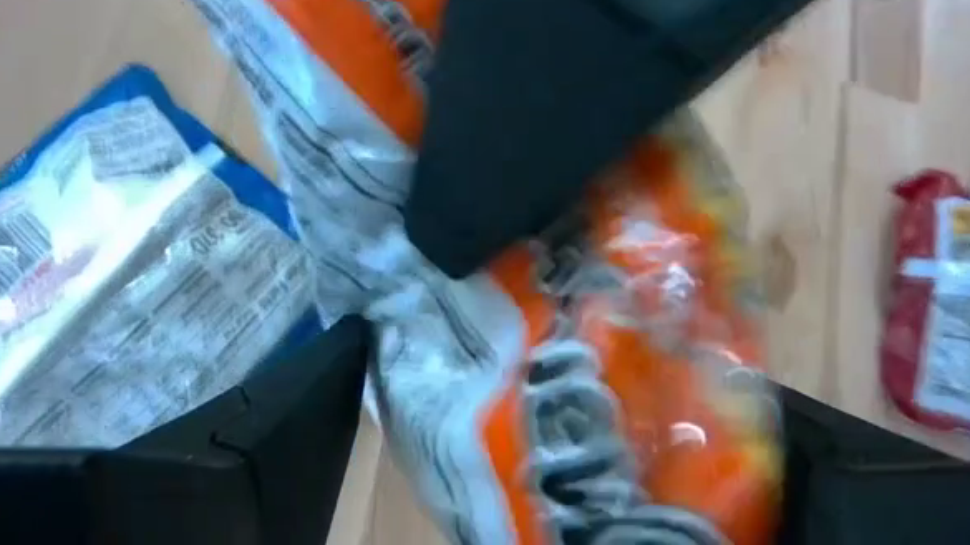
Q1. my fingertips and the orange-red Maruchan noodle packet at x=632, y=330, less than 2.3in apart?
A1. yes

